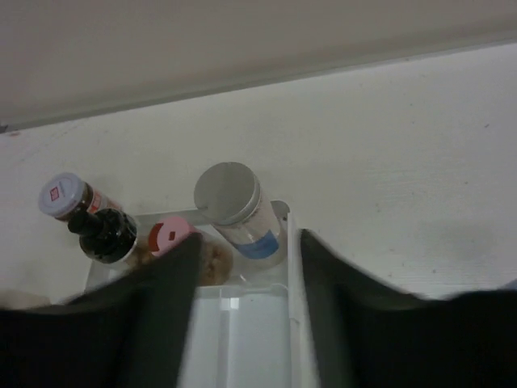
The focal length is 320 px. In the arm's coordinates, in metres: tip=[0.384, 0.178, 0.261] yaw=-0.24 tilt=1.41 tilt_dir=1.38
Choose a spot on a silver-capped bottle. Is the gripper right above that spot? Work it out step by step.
Silver-capped bottle: at (234, 205)
Spot straight below the gripper: (315, 321)
Gap right in the image ≈ -0.039 m
Gap up in the image ≈ 0.069 m
Image right, in the arm's axes = (cos(yaw), sin(yaw)) = (cos(-0.24), sin(-0.24)) = (0.971, -0.238)
Image up, in the arm's axes = (-sin(yaw), cos(yaw)) = (0.238, 0.971)
Move = gap right * image right + gap up * image up = -0.039 * (0.971, -0.238) + 0.069 * (0.238, 0.971) = (-0.021, 0.076) m
Target = tip + move = (0.384, 0.178) + (-0.021, 0.076) = (0.363, 0.254) m
Distance to move = sqrt((-0.021)^2 + 0.076^2) = 0.079 m
Lined up (within 0.02 m)? 0.079 >= 0.02, so no
